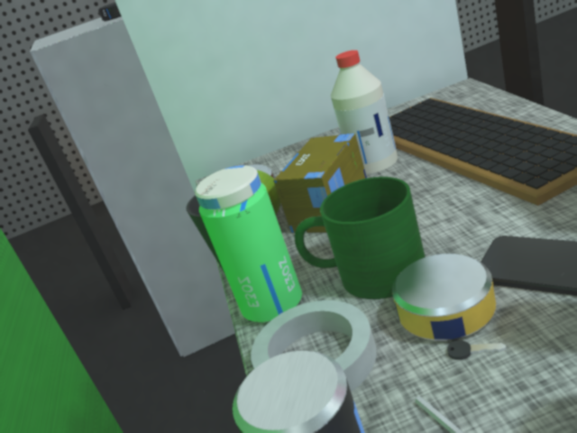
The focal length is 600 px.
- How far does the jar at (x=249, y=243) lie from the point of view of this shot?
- Approximately 21.5in.
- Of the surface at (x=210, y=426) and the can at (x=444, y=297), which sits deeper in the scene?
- The surface at (x=210, y=426).
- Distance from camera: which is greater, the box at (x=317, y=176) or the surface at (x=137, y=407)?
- The surface at (x=137, y=407).
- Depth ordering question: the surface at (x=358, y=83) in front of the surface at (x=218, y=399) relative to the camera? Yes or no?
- Yes.
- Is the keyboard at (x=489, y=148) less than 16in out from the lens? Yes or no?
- No.
